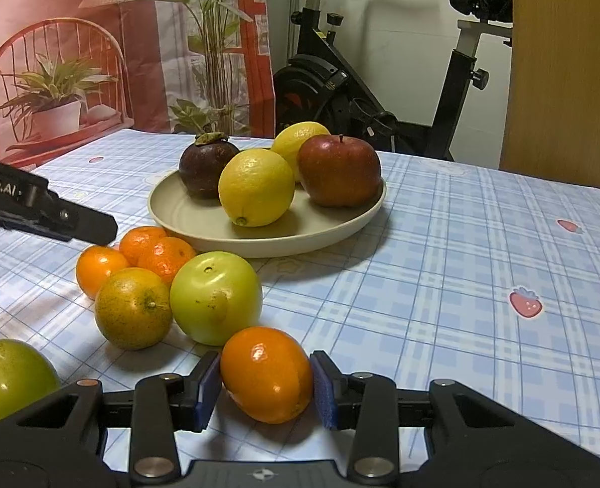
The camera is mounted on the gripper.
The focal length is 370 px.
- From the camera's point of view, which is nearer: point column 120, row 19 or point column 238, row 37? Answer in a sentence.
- Of point column 238, row 37 and point column 120, row 19, the one nearer the lens is point column 120, row 19.
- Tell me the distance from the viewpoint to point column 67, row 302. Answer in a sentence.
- In this image, the depth of point column 67, row 302 is roughly 0.215 m.
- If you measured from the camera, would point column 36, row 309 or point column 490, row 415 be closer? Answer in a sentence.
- For point column 36, row 309 versus point column 490, row 415, closer to the camera is point column 490, row 415.
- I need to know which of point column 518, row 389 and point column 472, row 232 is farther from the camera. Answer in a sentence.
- Looking at point column 518, row 389 and point column 472, row 232, the one further back is point column 472, row 232.
